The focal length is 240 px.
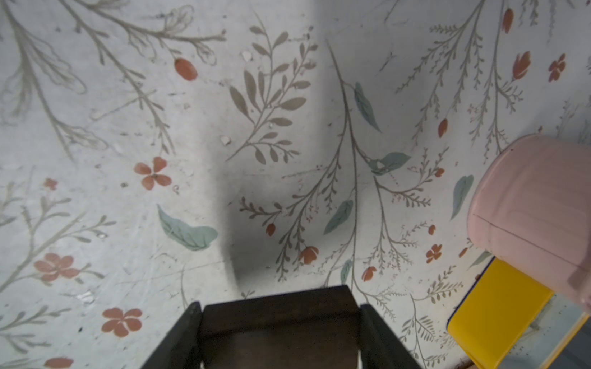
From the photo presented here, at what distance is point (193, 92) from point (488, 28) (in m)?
0.155

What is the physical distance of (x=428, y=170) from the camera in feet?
0.503

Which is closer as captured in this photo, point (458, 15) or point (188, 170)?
point (188, 170)

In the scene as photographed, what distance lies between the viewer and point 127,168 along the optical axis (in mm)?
87

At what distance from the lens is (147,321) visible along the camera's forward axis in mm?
113

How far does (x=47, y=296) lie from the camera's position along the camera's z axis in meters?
0.091

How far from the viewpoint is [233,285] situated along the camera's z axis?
0.125 metres

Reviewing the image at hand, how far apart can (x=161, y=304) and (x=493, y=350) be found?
25.3 cm

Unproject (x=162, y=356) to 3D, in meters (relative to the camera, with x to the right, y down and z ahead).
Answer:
(-0.038, 0.045, 0.067)

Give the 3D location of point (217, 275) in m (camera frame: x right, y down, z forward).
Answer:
(-0.039, 0.042, 0.119)

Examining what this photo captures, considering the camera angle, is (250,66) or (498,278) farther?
(498,278)

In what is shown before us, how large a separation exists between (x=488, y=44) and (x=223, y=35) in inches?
5.64

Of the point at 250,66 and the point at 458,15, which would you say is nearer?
the point at 250,66

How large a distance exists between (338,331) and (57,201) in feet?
0.363

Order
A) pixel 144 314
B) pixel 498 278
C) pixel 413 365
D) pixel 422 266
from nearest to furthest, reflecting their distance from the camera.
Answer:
1. pixel 413 365
2. pixel 144 314
3. pixel 422 266
4. pixel 498 278

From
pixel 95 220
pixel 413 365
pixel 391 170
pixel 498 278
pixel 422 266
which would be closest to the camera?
pixel 413 365

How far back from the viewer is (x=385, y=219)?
0.504 feet

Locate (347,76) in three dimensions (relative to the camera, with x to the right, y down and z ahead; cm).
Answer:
(2.3, -4.6, 10.9)

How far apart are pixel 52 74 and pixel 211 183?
5.9 centimetres

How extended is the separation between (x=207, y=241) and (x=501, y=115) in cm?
19.4

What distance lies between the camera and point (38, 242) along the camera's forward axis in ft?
0.275

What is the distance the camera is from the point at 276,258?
130mm

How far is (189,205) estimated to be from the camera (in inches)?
3.98
